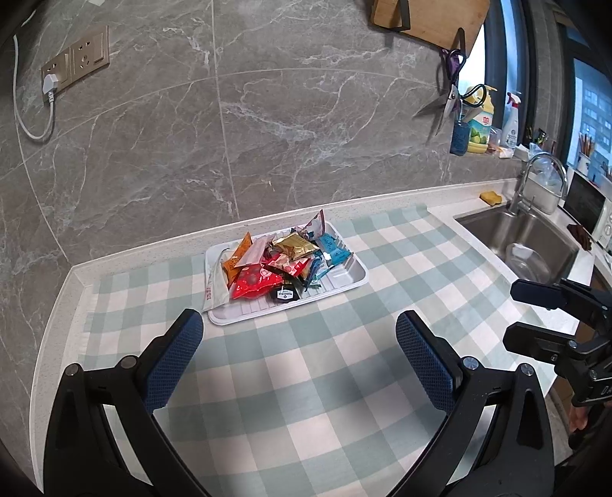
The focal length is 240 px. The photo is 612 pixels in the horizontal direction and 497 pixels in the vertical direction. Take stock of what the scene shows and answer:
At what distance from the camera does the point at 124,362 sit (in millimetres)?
62

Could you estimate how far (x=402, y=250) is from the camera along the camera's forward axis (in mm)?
496

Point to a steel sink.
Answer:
(528, 245)

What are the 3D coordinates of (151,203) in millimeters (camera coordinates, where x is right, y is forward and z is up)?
(-292, 401, 86)

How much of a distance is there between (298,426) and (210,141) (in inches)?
18.30

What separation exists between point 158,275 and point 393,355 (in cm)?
47.5

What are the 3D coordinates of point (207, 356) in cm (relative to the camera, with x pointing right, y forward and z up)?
(-13.9, 31.8, -16.5)

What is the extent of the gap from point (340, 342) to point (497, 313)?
1.061 ft

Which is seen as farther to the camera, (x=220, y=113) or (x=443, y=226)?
(x=443, y=226)

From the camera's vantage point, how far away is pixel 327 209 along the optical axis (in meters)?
0.535

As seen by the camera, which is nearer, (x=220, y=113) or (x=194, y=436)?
(x=194, y=436)

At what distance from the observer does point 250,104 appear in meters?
0.360

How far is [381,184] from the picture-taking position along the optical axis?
1.844 ft

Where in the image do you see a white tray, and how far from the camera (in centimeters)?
(346,276), 44.3 centimeters

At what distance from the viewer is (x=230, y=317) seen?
0.376 m

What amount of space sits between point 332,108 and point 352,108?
4.5 cm

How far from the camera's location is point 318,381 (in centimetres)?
29.1

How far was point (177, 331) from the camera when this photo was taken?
0.086m

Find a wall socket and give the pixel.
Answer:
(77, 57)

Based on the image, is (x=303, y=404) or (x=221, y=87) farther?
(x=221, y=87)
